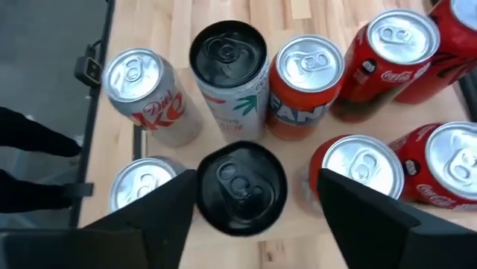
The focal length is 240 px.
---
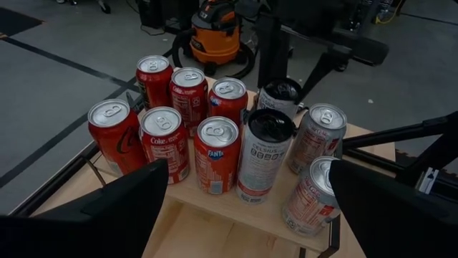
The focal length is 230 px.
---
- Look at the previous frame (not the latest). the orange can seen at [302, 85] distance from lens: 193 mm
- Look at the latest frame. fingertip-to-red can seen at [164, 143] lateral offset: Left 97 mm
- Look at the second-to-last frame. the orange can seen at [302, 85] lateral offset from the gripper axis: Right 42 mm
